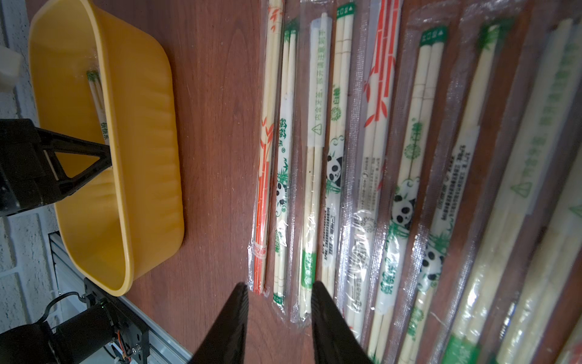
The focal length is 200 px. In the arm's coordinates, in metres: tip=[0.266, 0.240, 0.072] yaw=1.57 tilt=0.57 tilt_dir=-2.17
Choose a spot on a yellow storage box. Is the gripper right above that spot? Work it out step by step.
Yellow storage box: at (152, 126)
Going straight down, the gripper lands at: (322, 246)
Error right in the image ≈ -0.147 m
Error up in the image ≈ 0.080 m
Image right, in the arm's axes = (cos(yaw), sin(yaw)) = (cos(1.57), sin(1.57)) = (0.001, 1.000)
Image up, in the arm's axes = (-sin(yaw), cos(yaw)) = (-1.000, 0.001)
Move = error right * image right + error up * image up = -0.147 * (0.001, 1.000) + 0.080 * (-1.000, 0.001) = (-0.080, -0.147) m
Goal = tip + move = (0.266, 0.240) + (-0.080, -0.147) = (0.186, 0.093) m
Distance to move = sqrt((-0.080)^2 + (-0.147)^2) = 0.167 m
Lined up (within 0.02 m)? 0.167 >= 0.02, so no
